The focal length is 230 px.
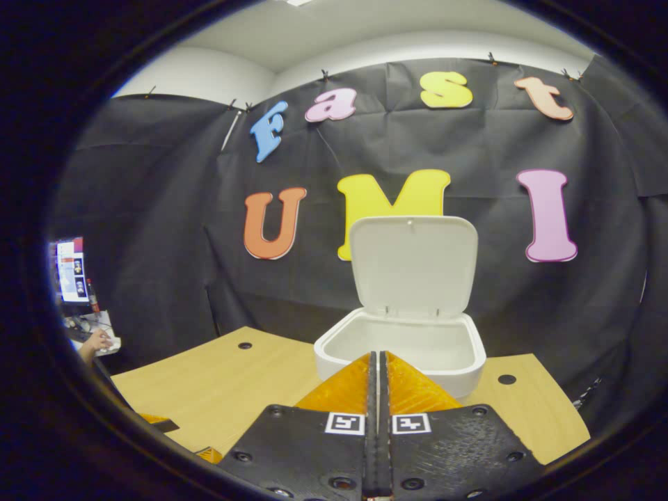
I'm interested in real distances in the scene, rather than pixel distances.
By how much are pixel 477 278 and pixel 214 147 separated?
4.569 ft

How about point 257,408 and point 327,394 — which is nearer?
point 327,394

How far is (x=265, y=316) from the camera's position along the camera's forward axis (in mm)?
857

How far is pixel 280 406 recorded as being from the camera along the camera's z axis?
69mm

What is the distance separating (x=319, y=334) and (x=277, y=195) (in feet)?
2.014

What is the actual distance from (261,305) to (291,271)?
0.759ft

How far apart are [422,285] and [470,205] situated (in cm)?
36.1

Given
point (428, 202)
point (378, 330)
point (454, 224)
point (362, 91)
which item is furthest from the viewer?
point (362, 91)

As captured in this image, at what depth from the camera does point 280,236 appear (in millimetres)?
818

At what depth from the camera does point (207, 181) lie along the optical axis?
38.46 inches

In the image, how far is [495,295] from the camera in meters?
0.471

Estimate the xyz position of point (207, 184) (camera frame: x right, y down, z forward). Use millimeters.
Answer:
(-684, -386, 982)

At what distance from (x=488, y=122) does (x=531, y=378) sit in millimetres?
917

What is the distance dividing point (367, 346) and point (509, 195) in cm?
56.9

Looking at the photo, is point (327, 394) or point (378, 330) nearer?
point (327, 394)

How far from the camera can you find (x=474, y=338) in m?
0.231

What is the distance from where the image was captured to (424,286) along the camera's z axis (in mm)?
332

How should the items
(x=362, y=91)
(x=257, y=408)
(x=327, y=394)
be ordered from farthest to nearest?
(x=362, y=91) → (x=257, y=408) → (x=327, y=394)

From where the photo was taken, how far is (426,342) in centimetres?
32.2

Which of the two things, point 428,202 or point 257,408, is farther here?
point 428,202

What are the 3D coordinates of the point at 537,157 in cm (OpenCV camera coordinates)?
(56.5, -33.0, 38.3)

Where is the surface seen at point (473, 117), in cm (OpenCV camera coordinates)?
(42.2, -51.4, 49.8)

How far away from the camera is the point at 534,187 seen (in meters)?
0.396
